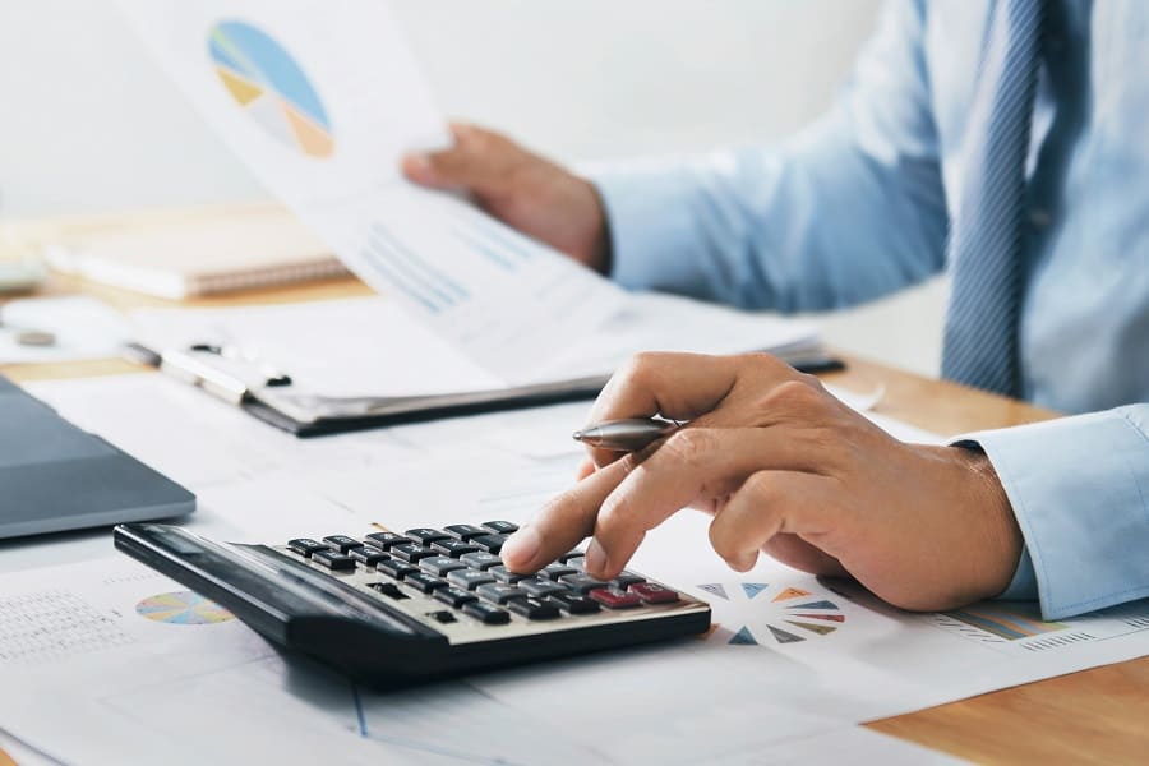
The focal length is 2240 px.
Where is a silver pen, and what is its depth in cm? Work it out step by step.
Pixel: (626, 433)
Edges: (575, 439), (681, 424)
Apparent size = sqrt((681 - 575)**2 + (439 - 424)**2) = 107 px
Physical size ~ 3.6 cm
Distance = focal length * physical size / apparent size = 2240 * 3.6 / 107 = 75.4 cm
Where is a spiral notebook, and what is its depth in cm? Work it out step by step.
Pixel: (199, 254)
Edges: (49, 259), (330, 249)
Apparent size = sqrt((330 - 49)**2 + (259 - 249)**2) = 281 px
Physical size ~ 15.6 cm
Distance = focal length * physical size / apparent size = 2240 * 15.6 / 281 = 124.4 cm
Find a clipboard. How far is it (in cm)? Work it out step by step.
Pixel: (359, 410)
Edges: (124, 354), (834, 369)
Apparent size = sqrt((834 - 124)**2 + (369 - 354)**2) = 710 px
Physical size ~ 30.4 cm
Distance = focal length * physical size / apparent size = 2240 * 30.4 / 710 = 95.9 cm
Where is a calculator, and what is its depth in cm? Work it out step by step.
Pixel: (416, 598)
Edges: (115, 541), (707, 628)
Apparent size = sqrt((707 - 115)**2 + (628 - 541)**2) = 598 px
Physical size ~ 18.7 cm
Distance = focal length * physical size / apparent size = 2240 * 18.7 / 598 = 70.0 cm
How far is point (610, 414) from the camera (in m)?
0.77
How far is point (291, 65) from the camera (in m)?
1.10
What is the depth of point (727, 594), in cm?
75.6
